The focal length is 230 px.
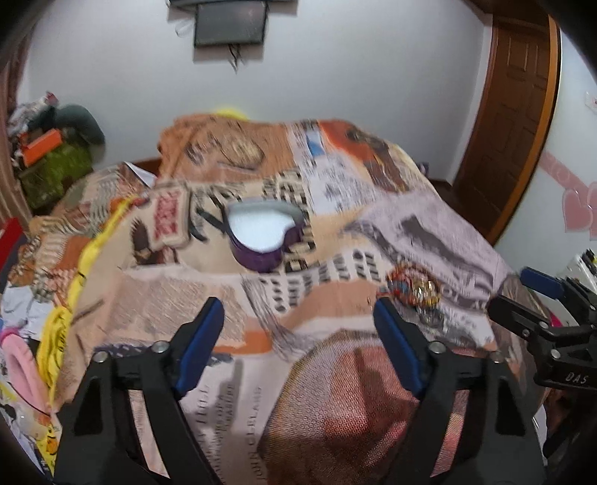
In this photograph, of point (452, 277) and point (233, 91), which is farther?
point (233, 91)

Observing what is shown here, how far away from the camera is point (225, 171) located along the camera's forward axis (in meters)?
0.516

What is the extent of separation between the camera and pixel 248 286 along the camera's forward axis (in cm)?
23.4

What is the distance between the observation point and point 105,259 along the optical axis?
0.823ft

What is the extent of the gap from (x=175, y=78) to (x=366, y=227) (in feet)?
4.662

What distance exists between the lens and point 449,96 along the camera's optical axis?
4.418 feet

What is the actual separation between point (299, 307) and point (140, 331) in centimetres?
16.0

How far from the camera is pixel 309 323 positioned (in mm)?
173

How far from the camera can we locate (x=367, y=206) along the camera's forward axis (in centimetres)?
33.3

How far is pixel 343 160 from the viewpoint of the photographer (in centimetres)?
52.8

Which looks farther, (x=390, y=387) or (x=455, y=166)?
(x=455, y=166)

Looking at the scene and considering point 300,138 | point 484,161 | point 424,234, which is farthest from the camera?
point 484,161

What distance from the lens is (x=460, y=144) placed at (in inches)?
66.28

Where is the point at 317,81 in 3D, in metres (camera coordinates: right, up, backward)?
(0.118, 1.003, -1.190)

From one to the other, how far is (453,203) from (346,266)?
214.9cm

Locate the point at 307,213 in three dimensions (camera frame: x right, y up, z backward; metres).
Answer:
(0.013, 0.041, -0.346)

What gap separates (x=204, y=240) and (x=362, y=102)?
152.4 cm

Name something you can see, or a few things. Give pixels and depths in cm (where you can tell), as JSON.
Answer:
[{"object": "purple heart-shaped box", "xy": [263, 233], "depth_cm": 27.1}, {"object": "bedspread", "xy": [336, 373], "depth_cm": 13.2}, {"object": "brown wooden door", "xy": [511, 123]}]
